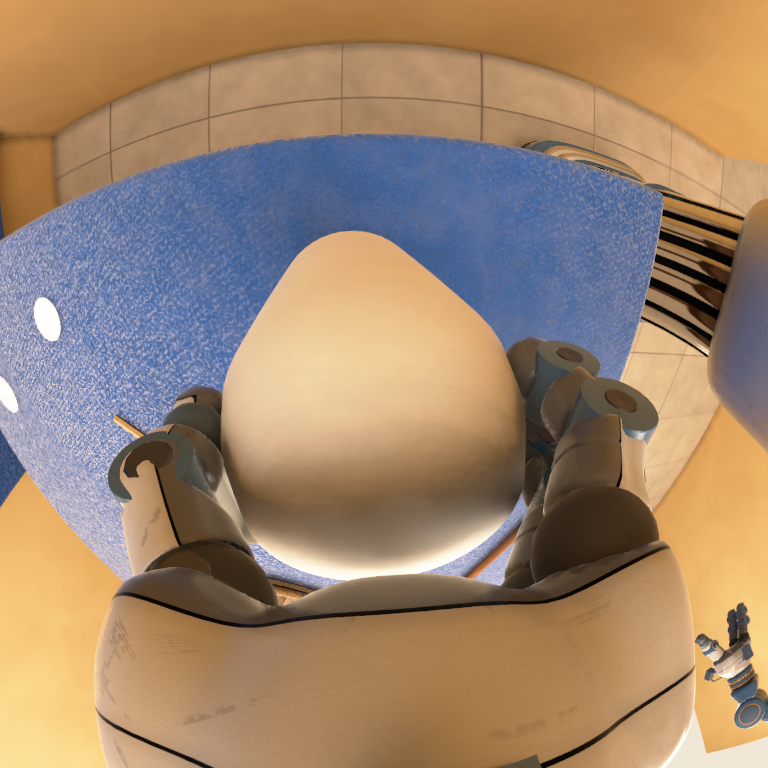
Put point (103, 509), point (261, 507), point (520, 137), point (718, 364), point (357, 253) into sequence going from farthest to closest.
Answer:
point (520, 137) → point (103, 509) → point (718, 364) → point (357, 253) → point (261, 507)

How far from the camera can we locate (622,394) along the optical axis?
0.228ft

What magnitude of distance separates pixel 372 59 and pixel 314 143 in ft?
2.719

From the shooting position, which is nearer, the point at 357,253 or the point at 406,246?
the point at 357,253

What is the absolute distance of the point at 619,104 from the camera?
66.2cm

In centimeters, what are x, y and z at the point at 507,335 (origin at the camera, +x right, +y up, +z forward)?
(14.2, 5.6, 36.1)

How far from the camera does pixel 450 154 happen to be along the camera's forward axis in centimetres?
25.7

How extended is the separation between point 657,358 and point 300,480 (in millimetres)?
1783

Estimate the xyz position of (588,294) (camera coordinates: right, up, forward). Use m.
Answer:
(0.243, 0.106, 0.335)

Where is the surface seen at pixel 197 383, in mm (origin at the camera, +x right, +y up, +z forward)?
(-236, 1, 376)

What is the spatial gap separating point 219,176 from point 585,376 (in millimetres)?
342

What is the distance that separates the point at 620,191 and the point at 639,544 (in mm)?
405

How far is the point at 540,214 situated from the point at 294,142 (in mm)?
254

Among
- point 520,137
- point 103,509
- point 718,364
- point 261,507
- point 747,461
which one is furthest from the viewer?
point 747,461

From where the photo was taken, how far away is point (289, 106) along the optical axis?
0.713 m

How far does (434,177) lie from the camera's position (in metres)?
0.269

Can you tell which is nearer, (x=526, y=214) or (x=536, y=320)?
(x=526, y=214)

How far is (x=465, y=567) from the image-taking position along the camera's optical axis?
657 mm

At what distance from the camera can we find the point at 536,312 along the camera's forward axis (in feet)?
1.137

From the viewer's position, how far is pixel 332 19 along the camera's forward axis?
1.512 feet

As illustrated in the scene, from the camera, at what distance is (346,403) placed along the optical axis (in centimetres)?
6.6

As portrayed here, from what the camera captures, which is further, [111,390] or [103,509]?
[103,509]

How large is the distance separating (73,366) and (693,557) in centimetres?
327.0
